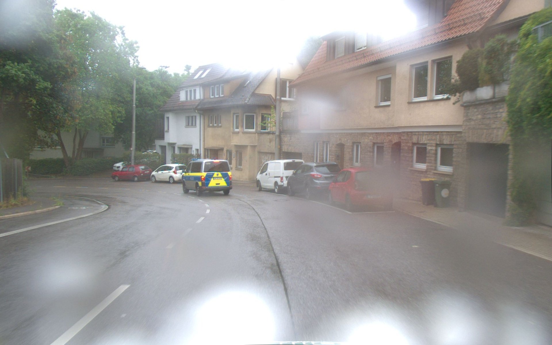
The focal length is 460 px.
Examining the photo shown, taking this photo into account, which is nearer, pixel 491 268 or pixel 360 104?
pixel 491 268

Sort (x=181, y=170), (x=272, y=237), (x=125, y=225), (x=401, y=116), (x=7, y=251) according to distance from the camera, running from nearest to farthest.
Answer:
(x=7, y=251) < (x=272, y=237) < (x=125, y=225) < (x=401, y=116) < (x=181, y=170)

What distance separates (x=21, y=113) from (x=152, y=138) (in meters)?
30.9

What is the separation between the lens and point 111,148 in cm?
6319

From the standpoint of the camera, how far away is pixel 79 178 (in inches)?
1857

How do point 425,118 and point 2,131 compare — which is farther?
point 2,131

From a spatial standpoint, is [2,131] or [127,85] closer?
[2,131]

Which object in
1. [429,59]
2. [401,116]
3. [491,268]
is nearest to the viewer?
[491,268]

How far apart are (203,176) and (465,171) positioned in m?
14.6

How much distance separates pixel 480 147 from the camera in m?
14.3

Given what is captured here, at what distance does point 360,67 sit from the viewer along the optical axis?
22551 mm

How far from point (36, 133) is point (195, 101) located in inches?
746

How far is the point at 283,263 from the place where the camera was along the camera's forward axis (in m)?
7.59

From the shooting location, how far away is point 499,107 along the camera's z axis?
12.8m

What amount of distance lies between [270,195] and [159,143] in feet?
102

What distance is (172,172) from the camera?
38680 millimetres

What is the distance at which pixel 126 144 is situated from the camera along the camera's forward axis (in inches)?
2132

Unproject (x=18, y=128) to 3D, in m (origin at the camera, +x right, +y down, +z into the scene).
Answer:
(-13.28, -1.97, 23.54)

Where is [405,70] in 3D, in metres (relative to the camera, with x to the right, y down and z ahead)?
(5.14, -3.89, 19.12)

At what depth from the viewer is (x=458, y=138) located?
1652 cm

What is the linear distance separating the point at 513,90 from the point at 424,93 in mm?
7709

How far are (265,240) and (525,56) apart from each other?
7.40 m

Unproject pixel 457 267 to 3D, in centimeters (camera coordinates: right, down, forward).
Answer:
(275, 145, 721)
